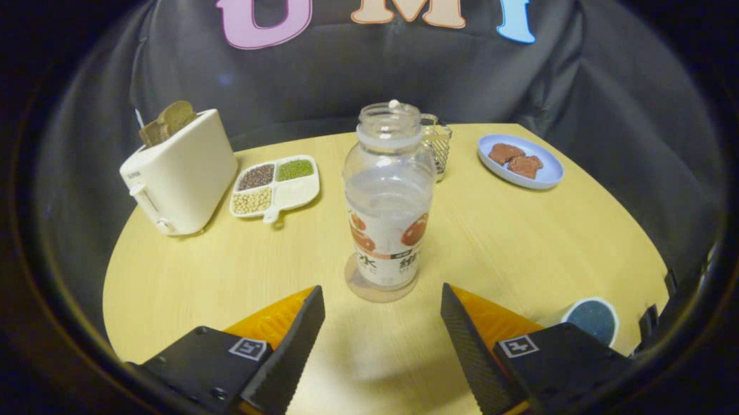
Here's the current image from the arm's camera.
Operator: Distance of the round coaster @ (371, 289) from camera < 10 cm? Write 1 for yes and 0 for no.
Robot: 0
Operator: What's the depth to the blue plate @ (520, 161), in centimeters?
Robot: 39.8 cm
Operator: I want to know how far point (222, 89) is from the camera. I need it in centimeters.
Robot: 48.2 cm
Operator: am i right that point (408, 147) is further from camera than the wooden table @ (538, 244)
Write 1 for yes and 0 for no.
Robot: 0
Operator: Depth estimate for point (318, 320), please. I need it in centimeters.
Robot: 13.0 cm
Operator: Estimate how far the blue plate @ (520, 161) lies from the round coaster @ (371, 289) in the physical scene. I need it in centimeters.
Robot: 40.6 cm
